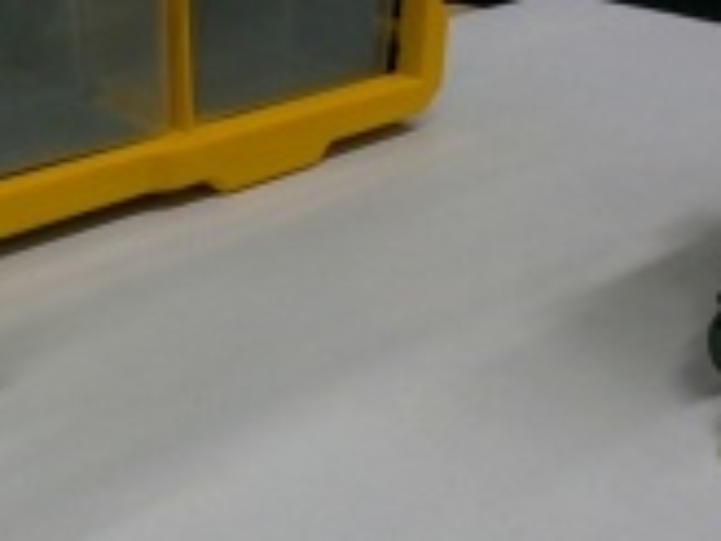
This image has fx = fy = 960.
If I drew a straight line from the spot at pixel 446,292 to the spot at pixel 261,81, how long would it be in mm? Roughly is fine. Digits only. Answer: 127
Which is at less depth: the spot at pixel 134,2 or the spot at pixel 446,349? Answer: spot at pixel 446,349
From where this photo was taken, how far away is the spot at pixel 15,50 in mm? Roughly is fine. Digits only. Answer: 302
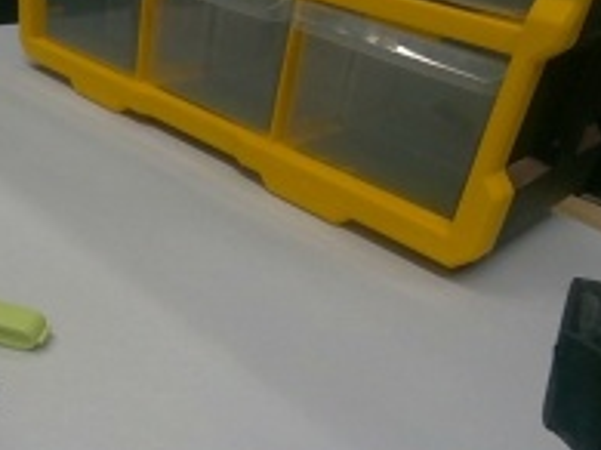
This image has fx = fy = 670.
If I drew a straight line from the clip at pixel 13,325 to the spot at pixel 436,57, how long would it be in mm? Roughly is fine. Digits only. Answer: 216
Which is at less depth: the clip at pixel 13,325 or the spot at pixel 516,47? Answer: clip at pixel 13,325
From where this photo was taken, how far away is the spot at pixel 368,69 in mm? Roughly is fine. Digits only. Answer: 351
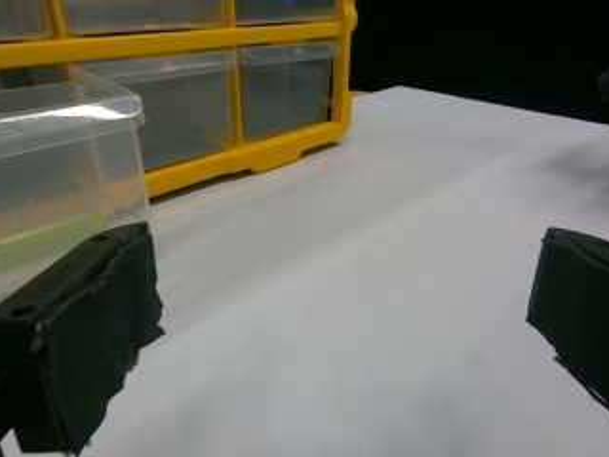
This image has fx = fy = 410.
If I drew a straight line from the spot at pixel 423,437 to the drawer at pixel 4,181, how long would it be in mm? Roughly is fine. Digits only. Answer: 202
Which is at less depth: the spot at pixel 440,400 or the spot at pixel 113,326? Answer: spot at pixel 113,326
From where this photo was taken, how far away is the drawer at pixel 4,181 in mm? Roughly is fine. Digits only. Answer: 176
